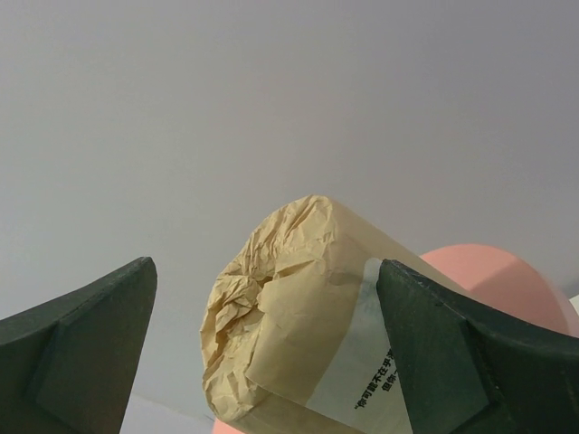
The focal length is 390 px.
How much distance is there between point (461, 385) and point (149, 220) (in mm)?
556

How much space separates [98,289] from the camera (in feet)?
0.34

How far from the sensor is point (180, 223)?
581 millimetres

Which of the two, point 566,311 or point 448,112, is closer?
point 566,311

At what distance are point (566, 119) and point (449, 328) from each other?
432mm

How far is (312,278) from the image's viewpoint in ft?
0.43

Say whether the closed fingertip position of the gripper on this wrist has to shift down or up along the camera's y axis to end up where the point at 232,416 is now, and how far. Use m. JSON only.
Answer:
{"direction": "down", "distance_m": 0.052}

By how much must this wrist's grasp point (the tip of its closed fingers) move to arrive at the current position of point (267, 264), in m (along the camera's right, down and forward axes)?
(-0.001, 0.003, 0.027)

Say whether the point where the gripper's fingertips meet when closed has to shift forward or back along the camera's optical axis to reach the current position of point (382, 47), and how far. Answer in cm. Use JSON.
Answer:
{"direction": "forward", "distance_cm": 24.8}

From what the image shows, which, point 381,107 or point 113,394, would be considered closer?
point 113,394

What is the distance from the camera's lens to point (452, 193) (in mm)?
491

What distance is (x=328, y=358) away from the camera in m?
0.13

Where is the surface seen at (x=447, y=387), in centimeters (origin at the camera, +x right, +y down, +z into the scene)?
(3.7, 4.0, 9.3)

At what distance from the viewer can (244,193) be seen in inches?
20.89

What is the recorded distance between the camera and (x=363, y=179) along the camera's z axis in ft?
1.62

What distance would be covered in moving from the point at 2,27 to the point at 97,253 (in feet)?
1.16

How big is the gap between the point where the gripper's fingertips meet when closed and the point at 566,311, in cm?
14.0

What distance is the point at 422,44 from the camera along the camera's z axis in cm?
39.1

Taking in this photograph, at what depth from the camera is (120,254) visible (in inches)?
25.28

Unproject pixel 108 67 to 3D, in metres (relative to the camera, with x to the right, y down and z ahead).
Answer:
(-0.210, -0.173, 0.443)

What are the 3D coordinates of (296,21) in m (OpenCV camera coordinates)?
(0.007, -0.197, 0.394)

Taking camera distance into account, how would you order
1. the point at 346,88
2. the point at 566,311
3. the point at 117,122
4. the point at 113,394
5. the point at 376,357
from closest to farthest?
1. the point at 113,394
2. the point at 376,357
3. the point at 566,311
4. the point at 346,88
5. the point at 117,122

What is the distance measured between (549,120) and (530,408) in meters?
0.45

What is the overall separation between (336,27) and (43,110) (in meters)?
0.38

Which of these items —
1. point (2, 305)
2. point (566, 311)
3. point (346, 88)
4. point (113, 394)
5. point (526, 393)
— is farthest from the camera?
point (2, 305)

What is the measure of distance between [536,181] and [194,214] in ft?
1.44

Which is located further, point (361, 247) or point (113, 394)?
point (361, 247)
